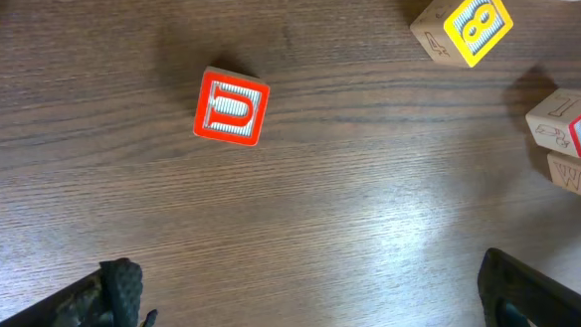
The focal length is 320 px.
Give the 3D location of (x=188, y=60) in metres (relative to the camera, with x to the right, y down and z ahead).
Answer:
(-0.052, -0.053, 0.166)

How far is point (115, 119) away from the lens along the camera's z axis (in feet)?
0.555

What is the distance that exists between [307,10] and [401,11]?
0.178ft

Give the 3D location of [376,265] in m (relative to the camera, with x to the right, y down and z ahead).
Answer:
(0.064, 0.076, 0.239)

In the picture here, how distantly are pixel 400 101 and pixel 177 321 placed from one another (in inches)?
8.11

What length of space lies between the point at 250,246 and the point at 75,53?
0.143 metres

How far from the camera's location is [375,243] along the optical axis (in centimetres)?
23.1

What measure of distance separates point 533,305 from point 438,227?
0.583ft

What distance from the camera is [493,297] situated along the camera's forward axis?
3.35 inches

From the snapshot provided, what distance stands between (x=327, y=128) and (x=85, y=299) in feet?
0.481

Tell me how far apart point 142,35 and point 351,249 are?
0.184 meters

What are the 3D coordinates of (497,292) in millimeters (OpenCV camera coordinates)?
(55, 34, 83)

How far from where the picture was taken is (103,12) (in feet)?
0.498

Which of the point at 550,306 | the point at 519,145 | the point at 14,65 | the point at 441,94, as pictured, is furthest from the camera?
the point at 519,145

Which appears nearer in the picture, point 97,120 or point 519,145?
point 97,120

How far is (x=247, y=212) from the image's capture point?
20.2 cm

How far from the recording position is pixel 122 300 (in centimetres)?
8.8

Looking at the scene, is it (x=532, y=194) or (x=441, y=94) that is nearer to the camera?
(x=441, y=94)

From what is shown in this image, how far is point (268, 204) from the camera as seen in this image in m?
0.203

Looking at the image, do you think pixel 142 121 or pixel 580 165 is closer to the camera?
pixel 142 121

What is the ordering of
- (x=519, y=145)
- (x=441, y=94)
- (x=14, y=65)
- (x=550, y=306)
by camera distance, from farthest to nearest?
(x=519, y=145) > (x=441, y=94) > (x=14, y=65) > (x=550, y=306)

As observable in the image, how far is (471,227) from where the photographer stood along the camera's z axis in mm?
245

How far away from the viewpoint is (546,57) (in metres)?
0.206
